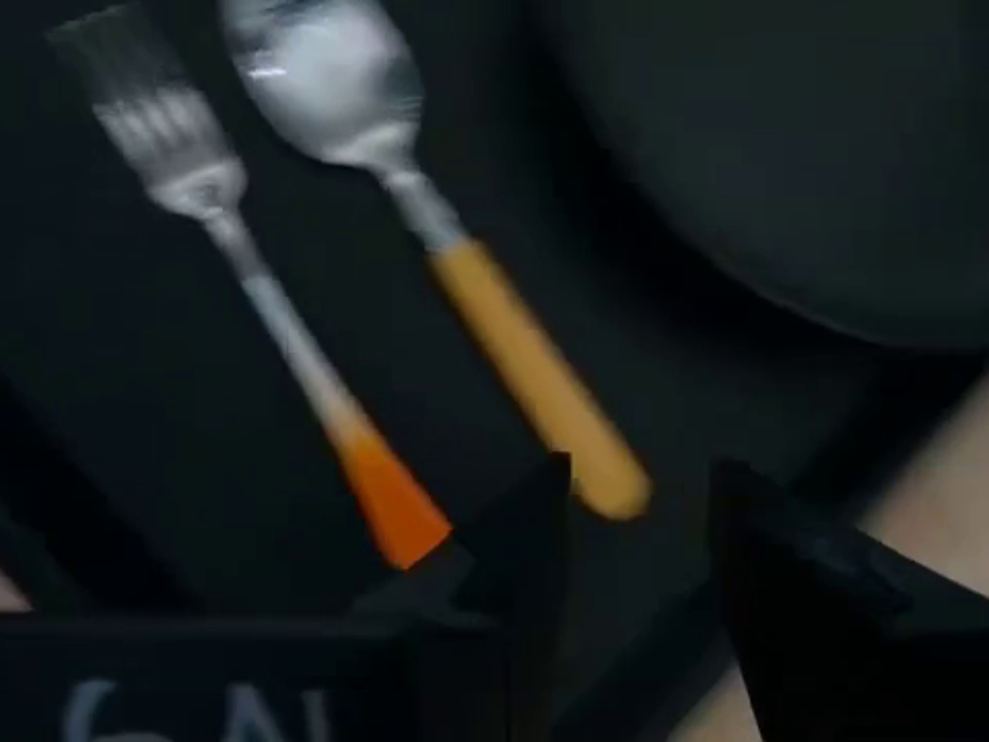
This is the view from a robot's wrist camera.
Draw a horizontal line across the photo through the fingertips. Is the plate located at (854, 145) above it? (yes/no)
Yes

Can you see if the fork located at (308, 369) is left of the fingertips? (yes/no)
Yes

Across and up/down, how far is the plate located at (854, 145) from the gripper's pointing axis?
3.4 in to the right and 2.0 in up

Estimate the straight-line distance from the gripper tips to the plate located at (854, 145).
About 7.5 in

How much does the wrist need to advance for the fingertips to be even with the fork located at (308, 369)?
About 2.8 in

